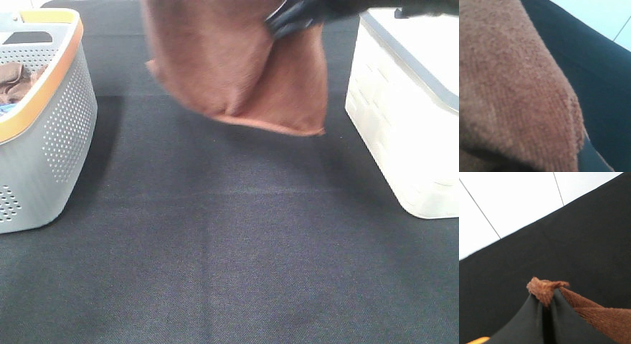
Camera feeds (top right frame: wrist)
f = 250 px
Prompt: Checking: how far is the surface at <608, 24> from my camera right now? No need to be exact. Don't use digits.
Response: seventy-two centimetres

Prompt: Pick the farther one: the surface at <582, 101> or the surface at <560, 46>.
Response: the surface at <560, 46>

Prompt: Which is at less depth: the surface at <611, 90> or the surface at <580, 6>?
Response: the surface at <611, 90>

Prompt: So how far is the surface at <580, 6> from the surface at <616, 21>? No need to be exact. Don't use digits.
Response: eleven centimetres

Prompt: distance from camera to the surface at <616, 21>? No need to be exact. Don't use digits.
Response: seventy-one centimetres

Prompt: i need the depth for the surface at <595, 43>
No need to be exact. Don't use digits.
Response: seventy-one centimetres

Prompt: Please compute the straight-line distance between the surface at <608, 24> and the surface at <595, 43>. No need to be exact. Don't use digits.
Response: seven centimetres

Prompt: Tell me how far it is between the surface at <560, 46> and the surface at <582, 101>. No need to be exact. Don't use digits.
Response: eighteen centimetres

